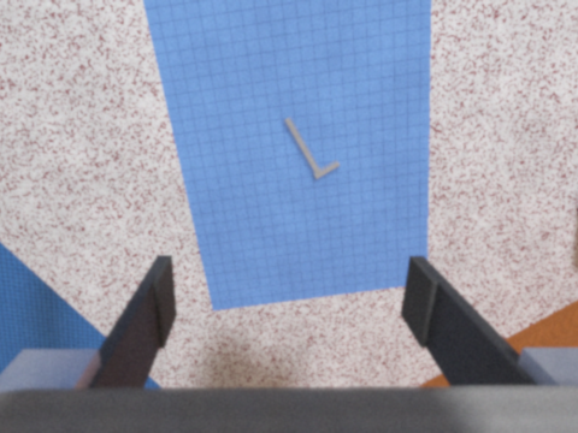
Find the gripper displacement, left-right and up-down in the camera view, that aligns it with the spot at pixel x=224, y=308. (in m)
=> left: 0.055, down: 0.191
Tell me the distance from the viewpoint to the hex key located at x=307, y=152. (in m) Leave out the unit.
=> 0.365
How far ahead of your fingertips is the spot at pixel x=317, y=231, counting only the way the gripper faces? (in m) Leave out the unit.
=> 0.271
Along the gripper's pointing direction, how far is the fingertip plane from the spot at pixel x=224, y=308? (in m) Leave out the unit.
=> 0.272
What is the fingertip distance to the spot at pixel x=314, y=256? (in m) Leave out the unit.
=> 0.302
